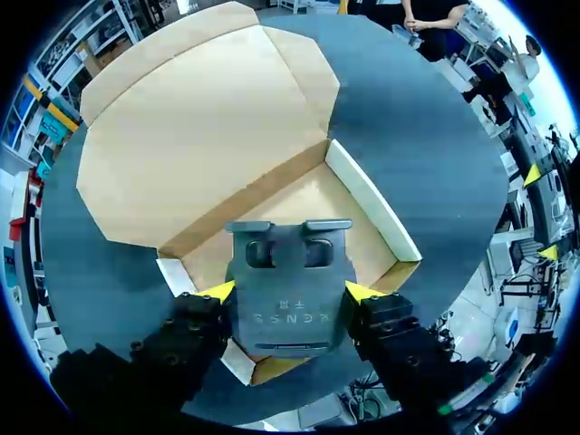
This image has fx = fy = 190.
**Question:** How far does the phone stand at pixel (x=288, y=300) lie from the point of view of this shot, in meters? No need to be exact.
**Answer:** ~0.09 metres

**Question:** Estimate how far from the lens the white wall at pixel (x=372, y=208) is. (Unit: meters) No need to be exact.
**Answer:** ~0.17 metres

**Question:** What's the front-to-back distance from the spot at pixel (x=167, y=89) to the spot at pixel (x=251, y=368), relative to the camera, in meters? No need to be exact.
**Answer:** ~0.04 metres

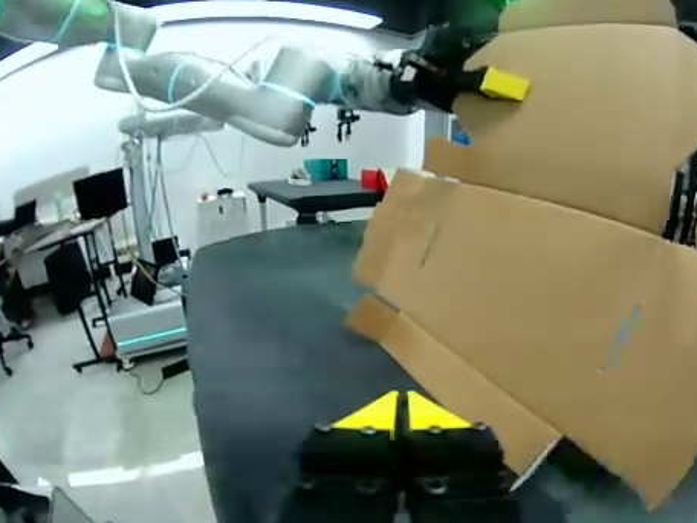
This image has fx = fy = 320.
**Question:** How far does the spot at pixel (x=243, y=321) lie from the point of view of this shot, in meters? No need to be exact.
**Answer:** ~0.36 metres

**Question:** Estimate how far from the lens the cardboard at pixel (x=575, y=306) is. (Unit: meters) No need to be exact.
**Answer:** ~0.17 metres

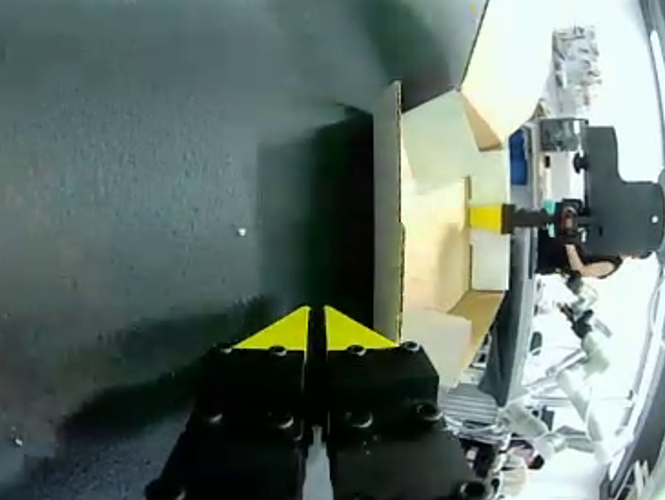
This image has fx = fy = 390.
**Question:** How far does the spot at pixel (x=150, y=161) lie from the point of view of this shot, in meters? No need to be exact.
**Answer:** ~0.08 metres

**Question:** Estimate how far from the lens the box at pixel (x=436, y=223) is. (Unit: meters) No need to be exact.
**Answer:** ~0.26 metres

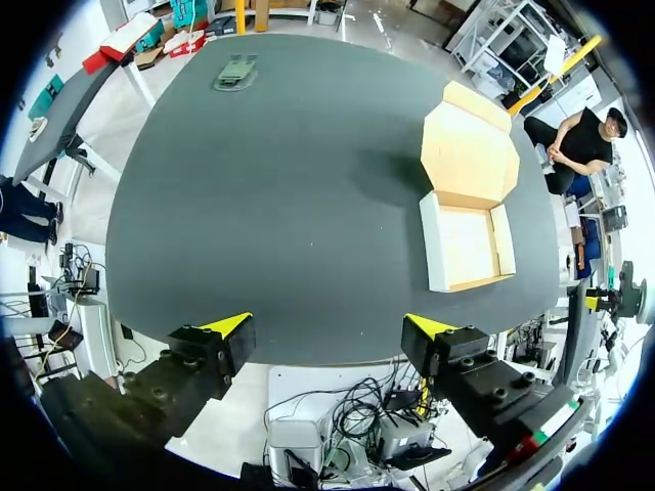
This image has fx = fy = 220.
**Question:** How far does the metal phone stand at pixel (x=235, y=74) lie from the point of view of this shot, in meters? No need to be exact.
**Answer:** ~0.29 metres

**Question:** Estimate how far from the lens the spot at pixel (x=250, y=160) is. (Unit: meters) No need to be exact.
**Answer:** ~0.28 metres

